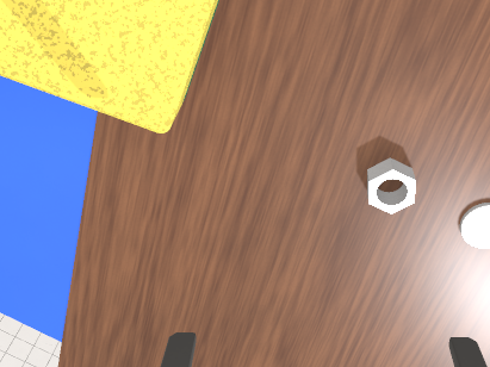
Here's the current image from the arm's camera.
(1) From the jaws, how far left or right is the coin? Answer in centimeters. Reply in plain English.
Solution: Something like 6.4 cm right.
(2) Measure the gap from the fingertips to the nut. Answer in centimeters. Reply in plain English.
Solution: The fingertips are 7.2 cm from the nut.
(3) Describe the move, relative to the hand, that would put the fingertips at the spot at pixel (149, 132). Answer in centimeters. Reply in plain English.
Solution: The move is 5.8 cm left, 2.4 cm up and 7.3 cm forward.
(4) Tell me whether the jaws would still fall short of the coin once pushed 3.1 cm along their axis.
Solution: yes
